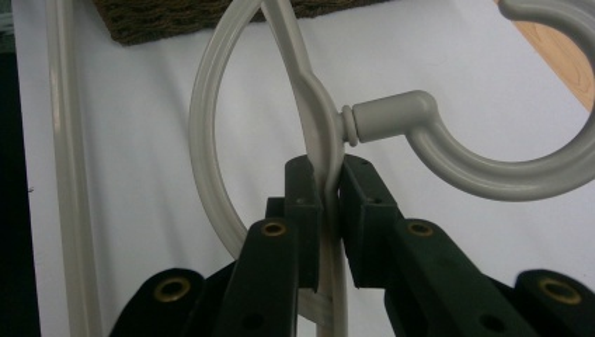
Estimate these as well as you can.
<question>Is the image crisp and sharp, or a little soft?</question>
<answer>A little soft</answer>
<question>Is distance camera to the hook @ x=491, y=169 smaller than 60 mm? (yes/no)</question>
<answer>No</answer>
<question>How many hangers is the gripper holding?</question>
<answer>One</answer>
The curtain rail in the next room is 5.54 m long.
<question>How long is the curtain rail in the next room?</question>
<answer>5.54 m</answer>
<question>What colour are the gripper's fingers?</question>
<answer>The gripper's fingers are black.</answer>
